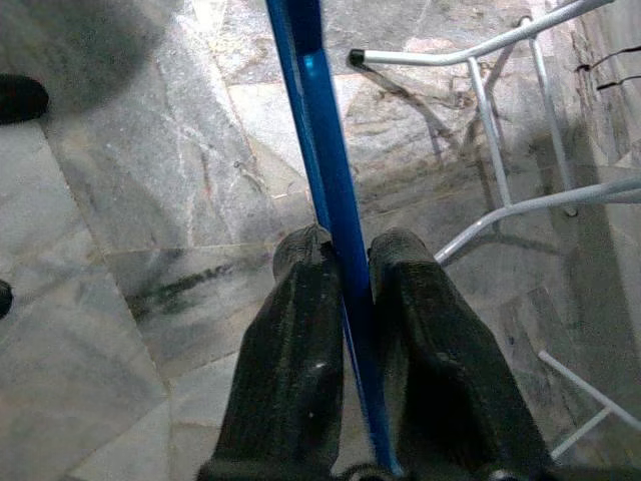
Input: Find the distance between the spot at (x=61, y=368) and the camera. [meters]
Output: The camera is 0.628m from the spot at (x=61, y=368).
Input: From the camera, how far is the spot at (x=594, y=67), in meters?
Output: About 1.197m from the camera.
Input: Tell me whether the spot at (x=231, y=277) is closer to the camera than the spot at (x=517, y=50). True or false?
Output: True.
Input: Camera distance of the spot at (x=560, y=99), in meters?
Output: The camera is 1.120m from the spot at (x=560, y=99).
